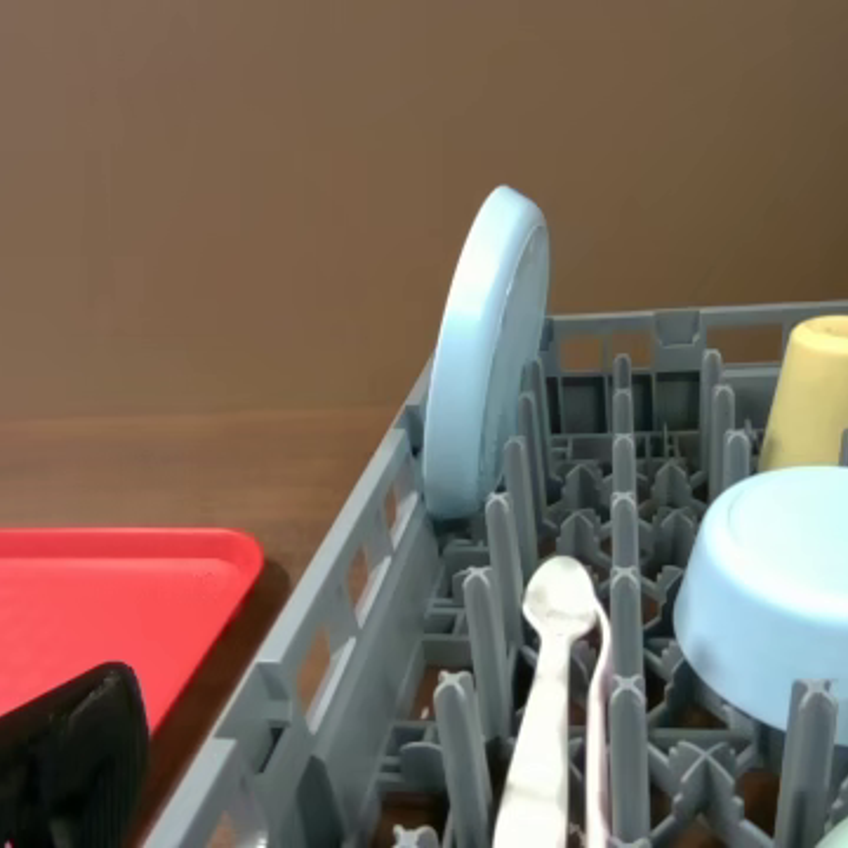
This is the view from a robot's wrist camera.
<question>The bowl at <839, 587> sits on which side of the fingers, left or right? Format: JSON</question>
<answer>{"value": "right"}</answer>
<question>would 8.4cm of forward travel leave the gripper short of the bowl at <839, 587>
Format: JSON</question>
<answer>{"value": true}</answer>
